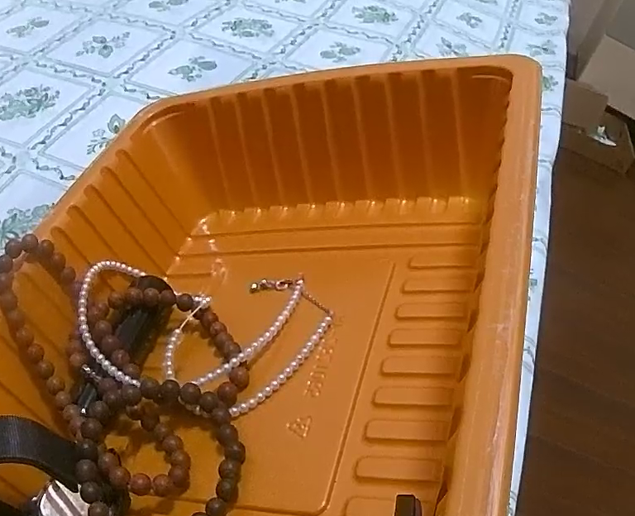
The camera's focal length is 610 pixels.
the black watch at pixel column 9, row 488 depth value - 19cm
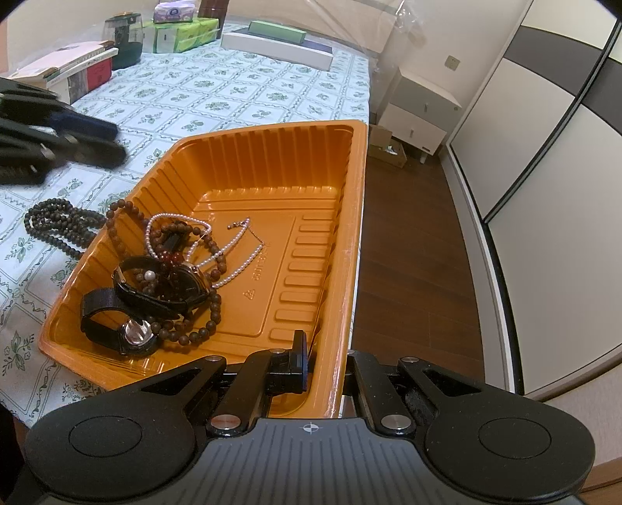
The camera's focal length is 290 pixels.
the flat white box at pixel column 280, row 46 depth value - 67cm
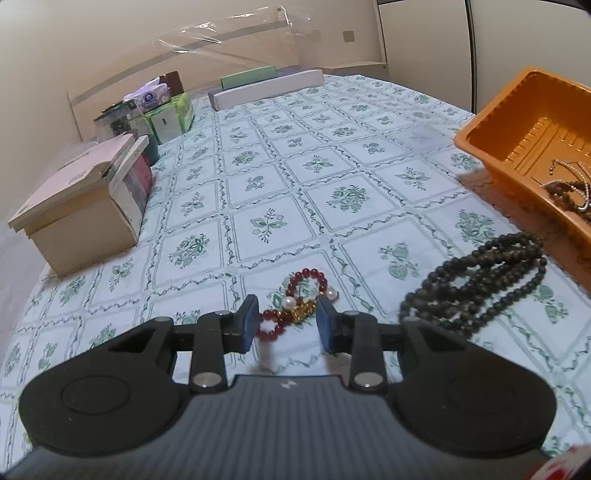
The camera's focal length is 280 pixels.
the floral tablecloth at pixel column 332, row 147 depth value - 38cm
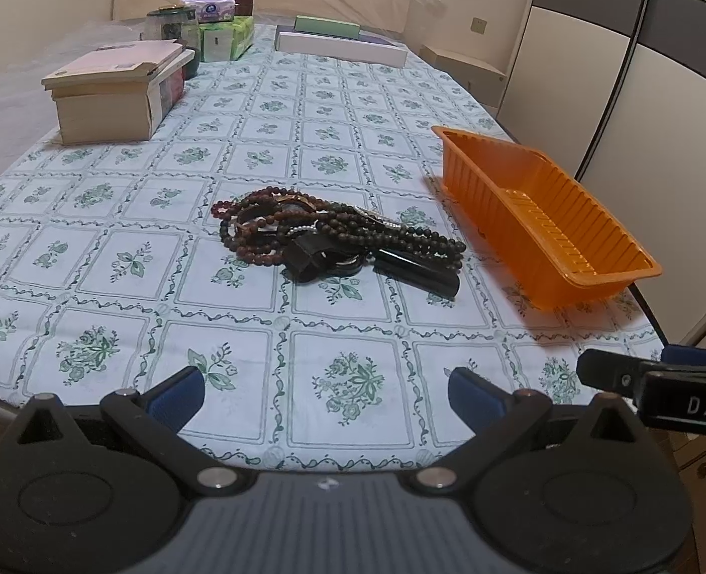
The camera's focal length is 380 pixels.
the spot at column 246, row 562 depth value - 4cm
